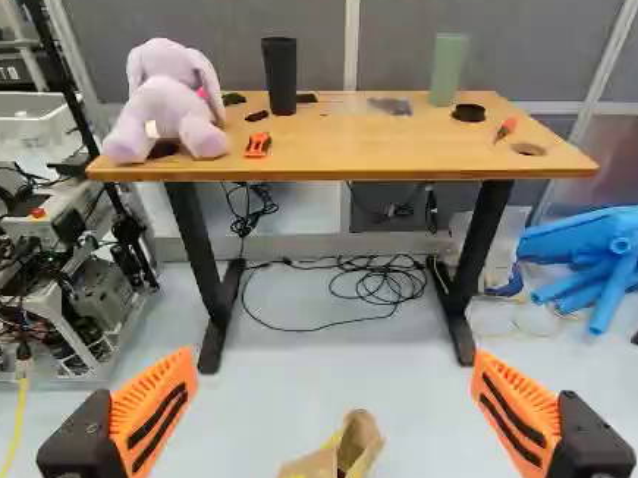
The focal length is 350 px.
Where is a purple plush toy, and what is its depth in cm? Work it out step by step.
Location: (169, 103)
Edge pixels: (158, 38), (164, 141)
Apparent span = √((164 − 158)² + (141 − 38)²) = 103 px
Actual span ≈ 21.2 cm
Depth = focal length × actual span ÷ apparent span = 350 × 21.2 ÷ 103 = 72.0 cm
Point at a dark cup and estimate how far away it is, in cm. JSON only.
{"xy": [279, 75], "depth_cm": 86.0}
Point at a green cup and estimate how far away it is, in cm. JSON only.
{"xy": [448, 68], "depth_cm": 100.3}
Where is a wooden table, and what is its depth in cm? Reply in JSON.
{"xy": [364, 147], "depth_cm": 77.9}
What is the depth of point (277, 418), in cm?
104.1
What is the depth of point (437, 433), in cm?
101.2
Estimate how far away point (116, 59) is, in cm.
112.1
